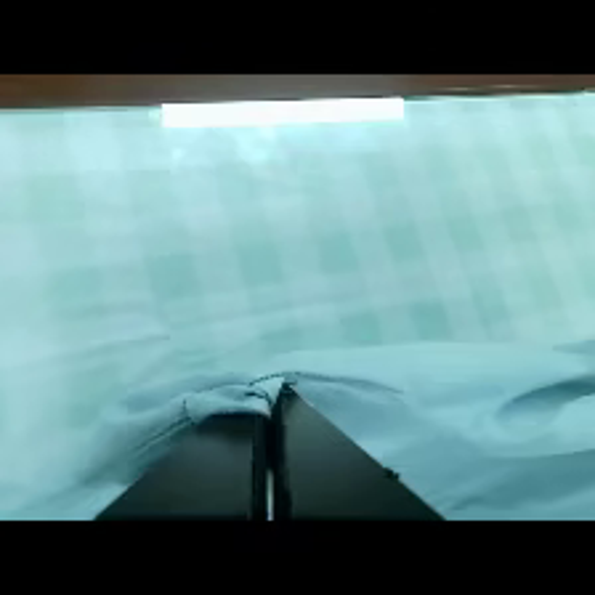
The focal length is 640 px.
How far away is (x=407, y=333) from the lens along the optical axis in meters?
0.58

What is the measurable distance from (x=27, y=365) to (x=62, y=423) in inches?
1.88

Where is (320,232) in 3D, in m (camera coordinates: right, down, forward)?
(0.039, -0.069, 0.582)

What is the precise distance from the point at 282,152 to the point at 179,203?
0.12 meters

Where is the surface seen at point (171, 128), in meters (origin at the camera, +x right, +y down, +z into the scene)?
(-0.093, -0.157, 0.560)

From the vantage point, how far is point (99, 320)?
1.566 feet

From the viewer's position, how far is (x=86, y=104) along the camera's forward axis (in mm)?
532

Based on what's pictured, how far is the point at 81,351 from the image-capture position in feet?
1.52

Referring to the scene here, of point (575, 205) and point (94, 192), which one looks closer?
point (94, 192)

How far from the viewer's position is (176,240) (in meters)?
0.53

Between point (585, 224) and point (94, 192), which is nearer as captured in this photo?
point (94, 192)

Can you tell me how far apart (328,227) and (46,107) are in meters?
0.26

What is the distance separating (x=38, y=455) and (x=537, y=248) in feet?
1.75

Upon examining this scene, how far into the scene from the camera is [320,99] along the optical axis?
0.63 meters

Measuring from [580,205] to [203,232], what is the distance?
45.7cm

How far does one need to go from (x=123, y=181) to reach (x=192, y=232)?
69 millimetres

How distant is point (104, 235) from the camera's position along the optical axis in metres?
0.50

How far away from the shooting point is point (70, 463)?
436 mm

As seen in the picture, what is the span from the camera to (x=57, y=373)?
17.79 inches

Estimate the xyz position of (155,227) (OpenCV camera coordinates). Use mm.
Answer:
(-100, -66, 522)
